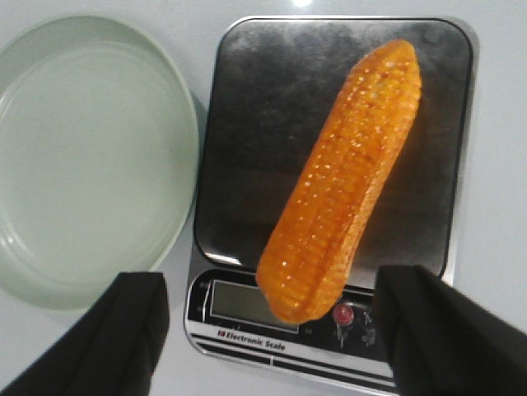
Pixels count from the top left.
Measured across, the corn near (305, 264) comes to 3.5 cm.
